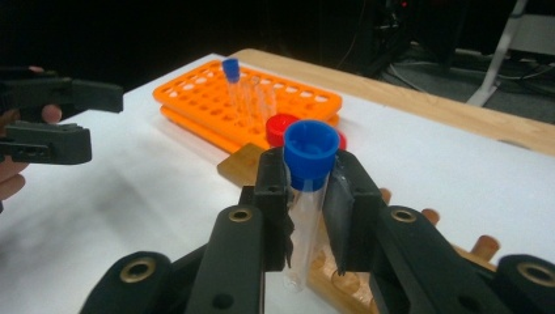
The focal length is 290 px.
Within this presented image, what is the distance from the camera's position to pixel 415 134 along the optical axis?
0.343 meters

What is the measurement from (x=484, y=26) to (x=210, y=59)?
1905 mm

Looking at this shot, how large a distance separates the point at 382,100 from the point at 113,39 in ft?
3.048

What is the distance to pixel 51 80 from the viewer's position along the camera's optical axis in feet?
0.762

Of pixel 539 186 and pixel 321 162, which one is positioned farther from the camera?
pixel 539 186

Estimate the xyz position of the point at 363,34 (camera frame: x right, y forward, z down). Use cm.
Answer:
(44.7, 147.2, -63.4)

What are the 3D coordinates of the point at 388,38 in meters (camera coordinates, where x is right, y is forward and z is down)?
(0.672, 1.715, -0.715)

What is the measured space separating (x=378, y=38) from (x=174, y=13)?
44.13 inches

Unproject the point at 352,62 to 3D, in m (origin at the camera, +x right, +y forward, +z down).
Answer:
(0.420, 1.577, -0.525)

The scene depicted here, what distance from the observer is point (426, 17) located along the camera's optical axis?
171.9 centimetres

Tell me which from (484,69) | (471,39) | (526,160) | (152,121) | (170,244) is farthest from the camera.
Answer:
(471,39)

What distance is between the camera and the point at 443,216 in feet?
0.829

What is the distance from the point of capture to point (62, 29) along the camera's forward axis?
0.805 meters

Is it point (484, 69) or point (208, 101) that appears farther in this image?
point (484, 69)

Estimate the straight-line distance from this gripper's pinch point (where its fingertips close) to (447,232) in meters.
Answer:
0.196

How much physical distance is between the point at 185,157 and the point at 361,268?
311 millimetres

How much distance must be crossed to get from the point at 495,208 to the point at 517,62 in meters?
1.979

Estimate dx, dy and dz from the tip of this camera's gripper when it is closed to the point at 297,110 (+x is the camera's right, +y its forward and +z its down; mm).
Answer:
(15, 210, -59)

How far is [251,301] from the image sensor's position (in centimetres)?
4.6

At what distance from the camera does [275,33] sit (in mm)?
1581

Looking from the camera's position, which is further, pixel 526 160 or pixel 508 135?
pixel 508 135

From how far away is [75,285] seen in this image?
0.787 feet

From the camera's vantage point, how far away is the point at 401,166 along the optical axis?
11.98 inches

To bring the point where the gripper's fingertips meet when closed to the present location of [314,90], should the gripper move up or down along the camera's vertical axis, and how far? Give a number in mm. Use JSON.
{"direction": "up", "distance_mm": 87}

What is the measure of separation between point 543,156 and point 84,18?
110.3 cm

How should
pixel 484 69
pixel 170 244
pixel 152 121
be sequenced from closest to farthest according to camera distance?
pixel 170 244 < pixel 152 121 < pixel 484 69

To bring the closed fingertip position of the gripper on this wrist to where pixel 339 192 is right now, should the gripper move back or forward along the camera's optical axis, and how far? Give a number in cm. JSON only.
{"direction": "back", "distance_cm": 3.5}
